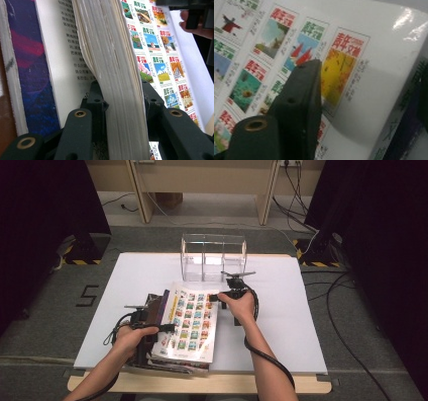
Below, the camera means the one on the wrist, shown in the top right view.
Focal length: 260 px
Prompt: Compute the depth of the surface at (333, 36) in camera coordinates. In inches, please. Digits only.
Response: 4.2

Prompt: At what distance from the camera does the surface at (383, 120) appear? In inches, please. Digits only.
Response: 3.5

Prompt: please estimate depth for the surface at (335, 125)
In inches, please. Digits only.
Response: 4.0

